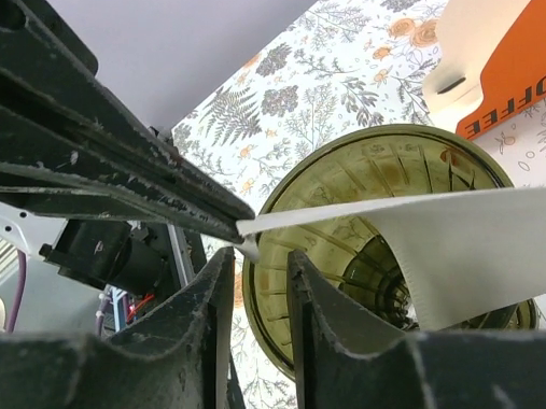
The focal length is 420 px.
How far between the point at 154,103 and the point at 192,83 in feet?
0.245

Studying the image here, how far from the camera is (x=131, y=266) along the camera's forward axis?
48.3 centimetres

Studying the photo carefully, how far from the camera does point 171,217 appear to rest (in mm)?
115

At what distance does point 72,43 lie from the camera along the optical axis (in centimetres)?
14.1

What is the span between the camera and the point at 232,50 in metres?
0.709

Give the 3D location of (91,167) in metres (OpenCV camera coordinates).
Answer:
(-0.044, -0.009, 0.101)

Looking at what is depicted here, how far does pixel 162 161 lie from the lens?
0.360 ft

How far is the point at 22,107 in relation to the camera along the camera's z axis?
0.093m

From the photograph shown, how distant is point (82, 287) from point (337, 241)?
0.547m

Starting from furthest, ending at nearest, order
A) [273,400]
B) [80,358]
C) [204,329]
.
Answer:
[273,400], [204,329], [80,358]

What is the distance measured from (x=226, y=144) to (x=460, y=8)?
0.343 m

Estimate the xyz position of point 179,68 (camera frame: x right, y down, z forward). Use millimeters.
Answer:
(-156, -226, 700)

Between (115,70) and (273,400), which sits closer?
(273,400)

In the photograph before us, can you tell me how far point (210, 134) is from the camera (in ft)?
2.073

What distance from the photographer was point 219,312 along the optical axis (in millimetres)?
91

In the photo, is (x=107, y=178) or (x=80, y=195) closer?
(x=107, y=178)

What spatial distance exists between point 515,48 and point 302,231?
224 millimetres
